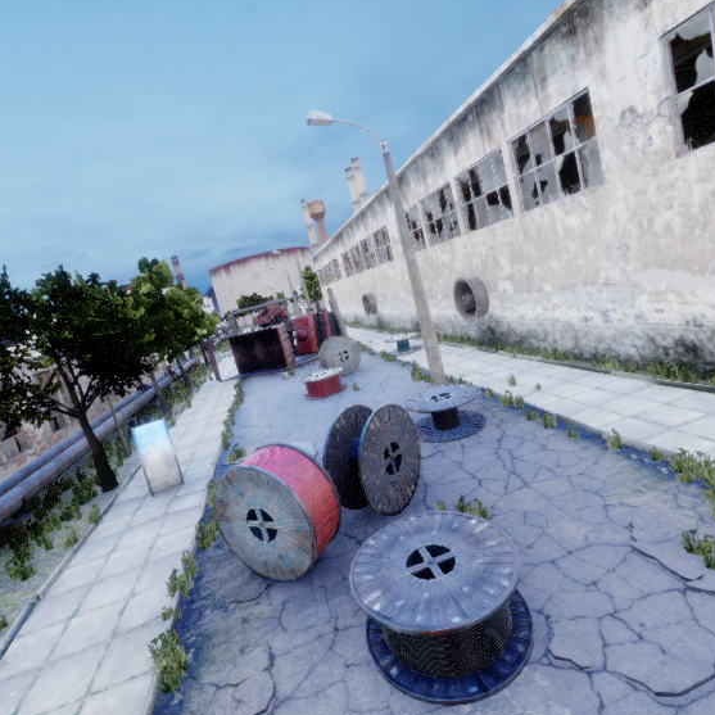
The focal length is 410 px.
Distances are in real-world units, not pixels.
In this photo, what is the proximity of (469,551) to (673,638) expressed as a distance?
2.14 metres

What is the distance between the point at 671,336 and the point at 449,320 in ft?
41.5

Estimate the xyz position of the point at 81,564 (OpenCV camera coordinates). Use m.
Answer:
(-6.20, 4.61, 9.12)

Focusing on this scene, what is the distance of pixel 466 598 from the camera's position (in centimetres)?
464

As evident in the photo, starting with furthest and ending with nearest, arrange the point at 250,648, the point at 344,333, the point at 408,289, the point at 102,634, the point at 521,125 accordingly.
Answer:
the point at 344,333 → the point at 408,289 → the point at 521,125 → the point at 102,634 → the point at 250,648

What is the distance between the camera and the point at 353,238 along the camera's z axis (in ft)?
122

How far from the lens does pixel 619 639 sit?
4763mm

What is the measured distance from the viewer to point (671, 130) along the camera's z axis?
9.53 m

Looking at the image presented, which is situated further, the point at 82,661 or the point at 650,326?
the point at 650,326

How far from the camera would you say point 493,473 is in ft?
28.7

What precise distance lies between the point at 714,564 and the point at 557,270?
10751 millimetres

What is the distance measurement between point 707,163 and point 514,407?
7.01 m

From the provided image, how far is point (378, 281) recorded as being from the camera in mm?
33946

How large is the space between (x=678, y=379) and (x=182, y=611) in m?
12.5

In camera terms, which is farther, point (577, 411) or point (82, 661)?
point (577, 411)

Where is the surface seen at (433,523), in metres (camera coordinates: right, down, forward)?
(1.08, 2.37, 6.09)

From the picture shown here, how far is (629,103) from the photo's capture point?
33.5 feet

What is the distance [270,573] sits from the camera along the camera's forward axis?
703 cm

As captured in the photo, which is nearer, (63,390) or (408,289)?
(408,289)

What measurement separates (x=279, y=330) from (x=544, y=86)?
18.5m

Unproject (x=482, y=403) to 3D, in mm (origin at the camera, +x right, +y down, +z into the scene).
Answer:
(3768, 1379, 12800)

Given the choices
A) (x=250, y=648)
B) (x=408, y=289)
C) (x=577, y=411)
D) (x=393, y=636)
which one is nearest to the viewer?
(x=393, y=636)

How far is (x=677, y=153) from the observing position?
9.63 metres
